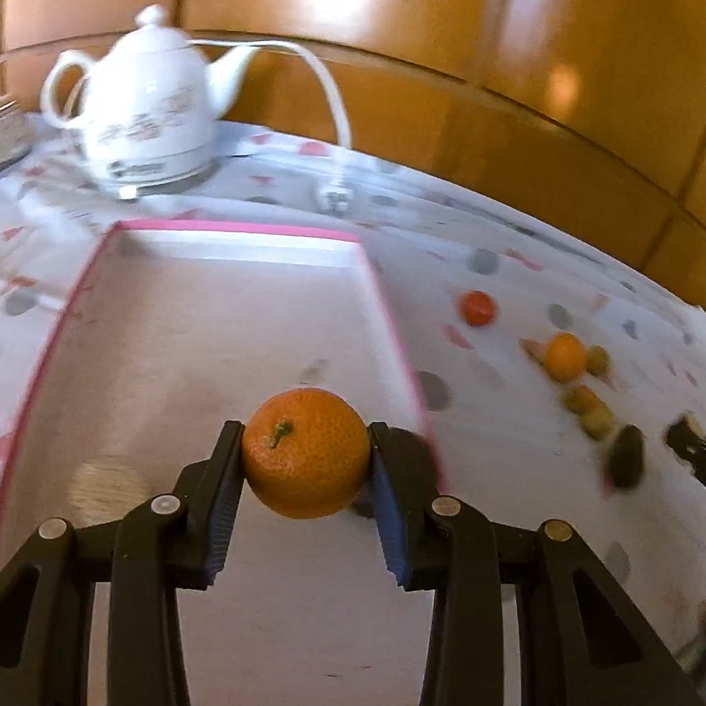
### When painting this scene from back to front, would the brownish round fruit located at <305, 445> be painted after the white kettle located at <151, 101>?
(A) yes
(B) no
A

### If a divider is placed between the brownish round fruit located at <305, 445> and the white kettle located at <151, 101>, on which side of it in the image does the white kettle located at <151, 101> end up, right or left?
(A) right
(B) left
B

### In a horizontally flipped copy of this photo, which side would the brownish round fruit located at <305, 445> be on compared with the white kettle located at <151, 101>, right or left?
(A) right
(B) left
B

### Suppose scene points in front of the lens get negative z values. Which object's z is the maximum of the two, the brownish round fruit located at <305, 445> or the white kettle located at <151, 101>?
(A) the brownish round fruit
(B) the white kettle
A

